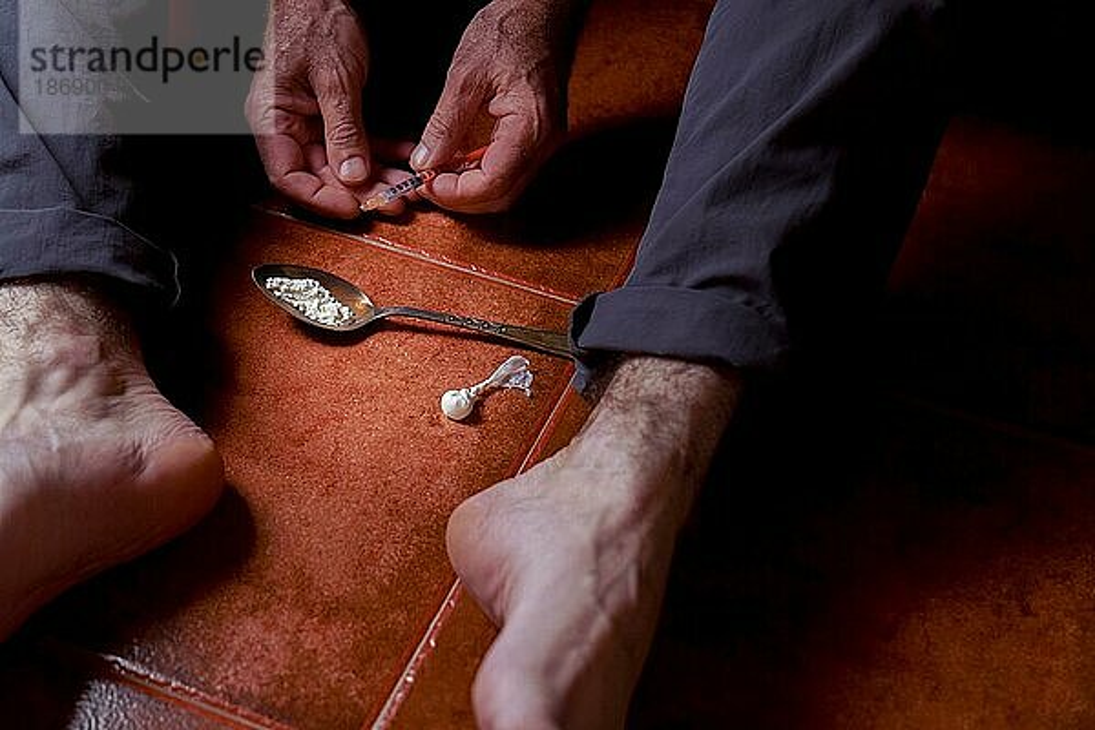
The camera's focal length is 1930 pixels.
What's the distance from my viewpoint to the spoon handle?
1.028 m.
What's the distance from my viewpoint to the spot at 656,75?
1.230 m.
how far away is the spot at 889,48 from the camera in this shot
0.878 m.
